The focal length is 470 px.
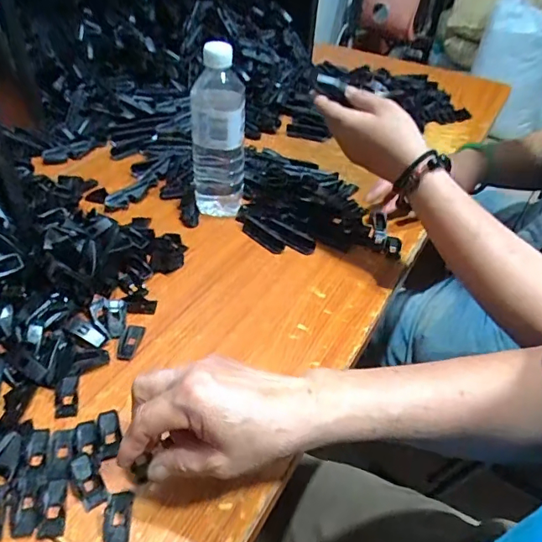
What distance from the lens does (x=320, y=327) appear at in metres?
0.50

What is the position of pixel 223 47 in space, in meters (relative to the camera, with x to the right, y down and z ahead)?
(-0.054, -0.253, 0.536)

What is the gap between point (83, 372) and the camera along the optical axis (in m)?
0.44

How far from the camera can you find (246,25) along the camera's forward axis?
3.386 feet

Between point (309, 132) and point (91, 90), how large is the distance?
0.38 meters

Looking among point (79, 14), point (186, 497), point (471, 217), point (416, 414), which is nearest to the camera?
point (416, 414)

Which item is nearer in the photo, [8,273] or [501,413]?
[501,413]

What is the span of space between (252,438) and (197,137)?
402mm

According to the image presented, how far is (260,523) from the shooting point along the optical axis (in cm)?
35.1

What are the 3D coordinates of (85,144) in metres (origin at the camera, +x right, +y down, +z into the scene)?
(-0.295, -0.201, 0.752)

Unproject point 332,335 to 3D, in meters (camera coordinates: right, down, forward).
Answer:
(0.065, 0.067, 0.497)

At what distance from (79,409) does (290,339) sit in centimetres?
20.9

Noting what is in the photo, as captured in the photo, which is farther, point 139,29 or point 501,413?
point 139,29

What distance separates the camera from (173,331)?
49.1 centimetres

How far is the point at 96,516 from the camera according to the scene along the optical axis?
1.139 ft

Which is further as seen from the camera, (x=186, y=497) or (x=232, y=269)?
(x=232, y=269)

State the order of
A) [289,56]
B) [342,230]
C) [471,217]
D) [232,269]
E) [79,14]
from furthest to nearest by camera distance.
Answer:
[289,56] → [79,14] → [342,230] → [232,269] → [471,217]

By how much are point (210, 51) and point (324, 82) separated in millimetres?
134

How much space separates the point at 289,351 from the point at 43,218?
1.090ft

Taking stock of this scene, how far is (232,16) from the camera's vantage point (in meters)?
1.02

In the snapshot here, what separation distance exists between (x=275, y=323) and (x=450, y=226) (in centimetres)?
20.3

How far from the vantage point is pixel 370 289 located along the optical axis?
0.56 m

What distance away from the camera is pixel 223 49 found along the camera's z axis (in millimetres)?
536
